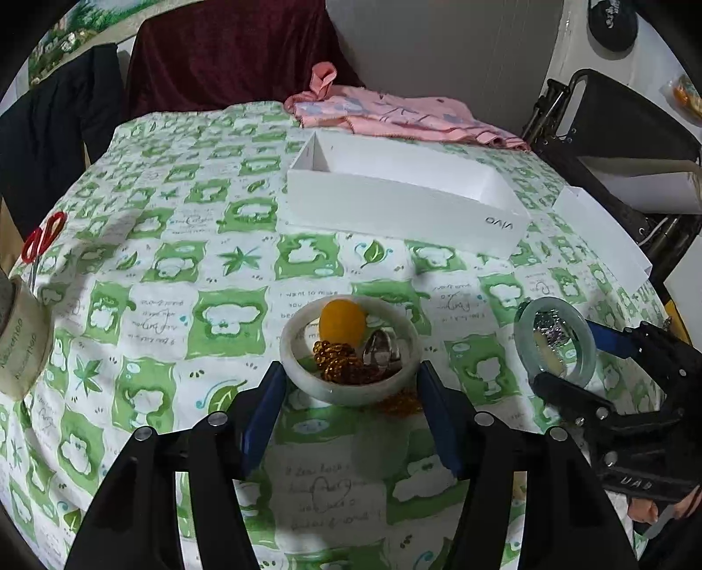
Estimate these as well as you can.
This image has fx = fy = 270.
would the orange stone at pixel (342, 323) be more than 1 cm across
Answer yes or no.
yes

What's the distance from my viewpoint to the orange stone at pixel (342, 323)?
around 12.3 cm

